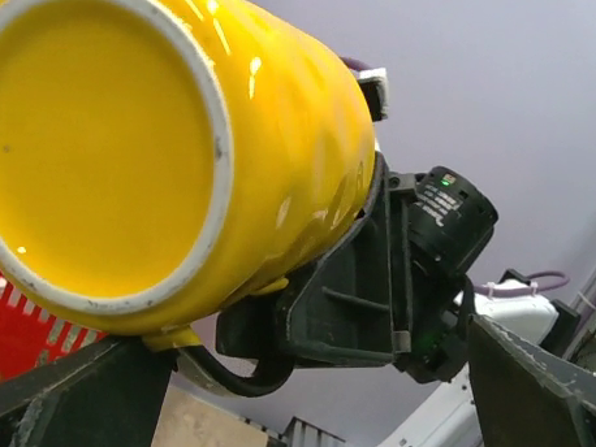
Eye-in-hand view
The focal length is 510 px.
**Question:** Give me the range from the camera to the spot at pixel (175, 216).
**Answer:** 10.5 cm.

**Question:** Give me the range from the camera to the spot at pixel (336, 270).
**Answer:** 18.4 cm.

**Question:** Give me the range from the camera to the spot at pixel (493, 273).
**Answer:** 74.9 cm.

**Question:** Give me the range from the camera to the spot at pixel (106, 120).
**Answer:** 10.7 cm.

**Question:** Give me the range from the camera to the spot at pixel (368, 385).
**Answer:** 82.5 cm.

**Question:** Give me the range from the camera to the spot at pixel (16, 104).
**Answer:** 11.3 cm.

